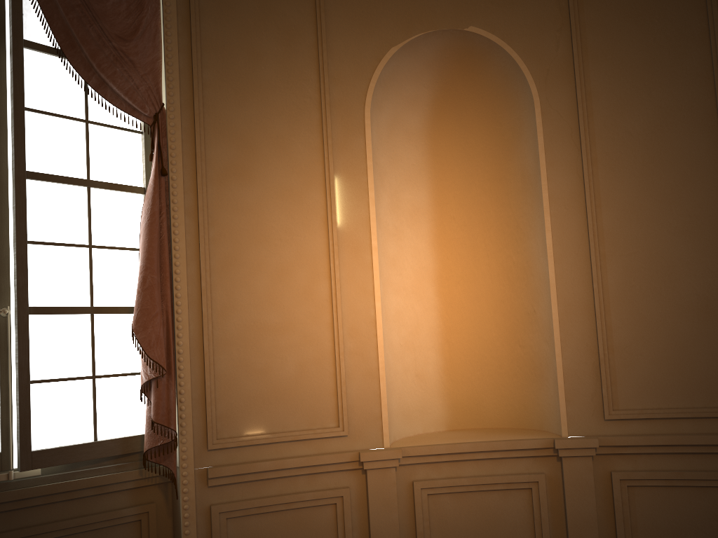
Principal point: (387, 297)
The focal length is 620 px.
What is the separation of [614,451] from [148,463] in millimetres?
2317

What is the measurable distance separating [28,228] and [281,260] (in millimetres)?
1158

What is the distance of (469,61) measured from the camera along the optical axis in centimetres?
365

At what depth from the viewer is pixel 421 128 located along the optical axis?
12.5 feet

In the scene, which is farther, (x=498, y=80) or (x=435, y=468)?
(x=498, y=80)

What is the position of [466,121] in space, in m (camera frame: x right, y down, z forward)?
(0.49, -1.08, 3.82)

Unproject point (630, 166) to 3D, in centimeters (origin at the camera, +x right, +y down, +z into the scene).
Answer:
(127, -69, 325)

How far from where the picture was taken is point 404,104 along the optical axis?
3.74 m

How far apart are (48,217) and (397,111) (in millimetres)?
1983

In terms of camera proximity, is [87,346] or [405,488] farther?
[405,488]

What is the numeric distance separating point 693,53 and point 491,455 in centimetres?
231

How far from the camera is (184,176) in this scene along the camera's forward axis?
309cm

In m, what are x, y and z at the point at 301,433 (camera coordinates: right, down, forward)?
(-0.44, 0.69, 3.15)

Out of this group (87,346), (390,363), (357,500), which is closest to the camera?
(87,346)

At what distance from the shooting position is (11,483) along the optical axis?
2.76 meters

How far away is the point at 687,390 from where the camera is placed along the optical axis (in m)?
3.11

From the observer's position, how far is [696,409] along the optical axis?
308cm

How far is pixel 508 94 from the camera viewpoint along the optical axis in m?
3.62

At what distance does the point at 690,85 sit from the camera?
317 centimetres

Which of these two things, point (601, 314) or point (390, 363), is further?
point (390, 363)

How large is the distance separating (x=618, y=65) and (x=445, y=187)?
3.80 ft

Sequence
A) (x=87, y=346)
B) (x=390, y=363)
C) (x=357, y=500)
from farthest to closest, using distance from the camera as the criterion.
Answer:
(x=390, y=363) → (x=357, y=500) → (x=87, y=346)

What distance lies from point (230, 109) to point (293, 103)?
1.09 feet
